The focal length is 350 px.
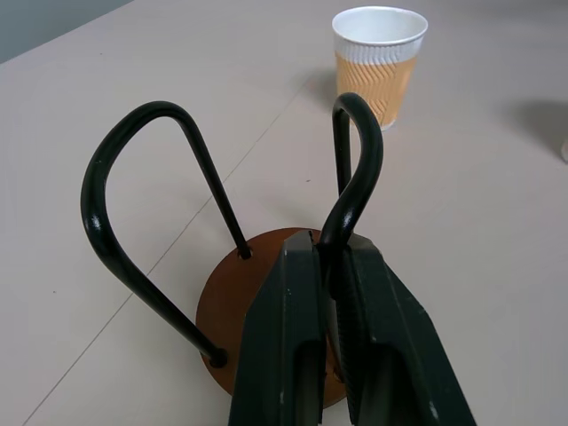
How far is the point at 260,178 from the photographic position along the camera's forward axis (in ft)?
0.959

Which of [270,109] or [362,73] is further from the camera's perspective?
[270,109]

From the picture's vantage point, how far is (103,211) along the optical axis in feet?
0.289

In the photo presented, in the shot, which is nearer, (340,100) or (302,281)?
(302,281)

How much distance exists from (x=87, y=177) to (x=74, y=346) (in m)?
0.172

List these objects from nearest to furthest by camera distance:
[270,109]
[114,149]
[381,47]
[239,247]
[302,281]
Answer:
[302,281] < [114,149] < [239,247] < [381,47] < [270,109]

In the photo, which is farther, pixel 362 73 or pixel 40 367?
pixel 362 73

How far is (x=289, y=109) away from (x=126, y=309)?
0.239 meters

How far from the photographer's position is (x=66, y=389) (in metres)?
0.199

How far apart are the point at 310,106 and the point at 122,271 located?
0.989 ft

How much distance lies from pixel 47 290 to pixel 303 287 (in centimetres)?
24.4

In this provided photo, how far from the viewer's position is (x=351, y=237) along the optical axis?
8.4 cm

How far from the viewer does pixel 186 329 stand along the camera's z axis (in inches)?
5.13

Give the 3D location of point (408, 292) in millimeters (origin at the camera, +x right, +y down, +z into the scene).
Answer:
(25, 15, 69)

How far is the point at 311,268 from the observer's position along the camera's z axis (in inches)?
2.81

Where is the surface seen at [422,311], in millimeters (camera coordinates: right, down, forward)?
(26, 19, 66)

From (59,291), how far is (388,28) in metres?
0.330

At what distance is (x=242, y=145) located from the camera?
0.323 metres

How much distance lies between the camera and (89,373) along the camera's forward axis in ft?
0.669

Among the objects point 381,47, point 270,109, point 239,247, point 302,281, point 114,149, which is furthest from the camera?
point 270,109

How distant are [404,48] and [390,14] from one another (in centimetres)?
5.0

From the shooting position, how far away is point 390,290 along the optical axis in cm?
6.8

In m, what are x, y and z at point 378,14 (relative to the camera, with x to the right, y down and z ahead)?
(0.081, -0.173, 0.298)
